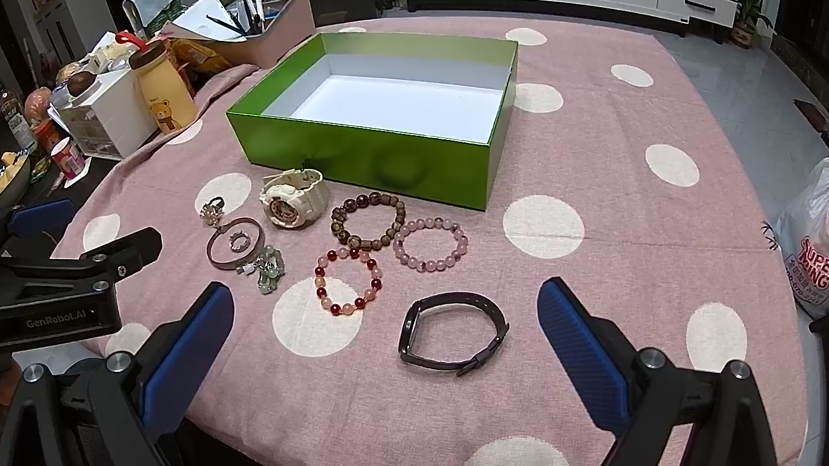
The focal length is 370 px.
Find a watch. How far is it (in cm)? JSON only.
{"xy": [295, 196], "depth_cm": 31.0}
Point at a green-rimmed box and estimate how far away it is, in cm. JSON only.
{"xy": [400, 113], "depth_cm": 43.7}
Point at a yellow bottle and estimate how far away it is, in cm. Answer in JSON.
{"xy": [166, 97], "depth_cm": 46.6}
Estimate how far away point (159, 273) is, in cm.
30.9
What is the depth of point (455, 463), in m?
0.17
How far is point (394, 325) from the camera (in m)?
0.25
